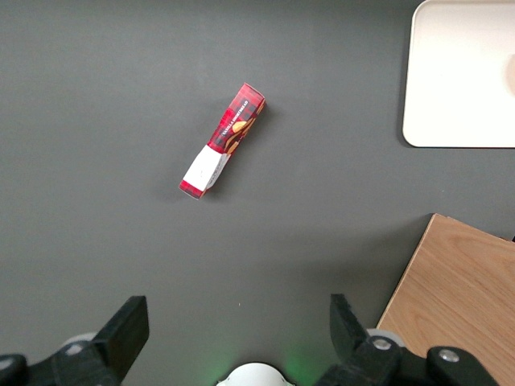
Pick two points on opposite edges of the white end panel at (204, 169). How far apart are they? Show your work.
Actual size ≈ 7.6 cm
Endpoints: (194, 187), (216, 151)
Size in the image = √((216 − 194)² + (187 − 151)²) = 42 px
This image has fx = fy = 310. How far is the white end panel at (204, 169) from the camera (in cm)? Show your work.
Depth = focal length × actual size / size in the image = 310 × 7.6 / 42 = 56.1 cm
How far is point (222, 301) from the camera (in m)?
0.676
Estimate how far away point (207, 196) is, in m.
0.638
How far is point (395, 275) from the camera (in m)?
0.659
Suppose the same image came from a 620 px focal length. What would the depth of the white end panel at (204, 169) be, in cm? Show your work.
Depth = focal length × actual size / size in the image = 620 × 7.6 / 42 = 112.2 cm
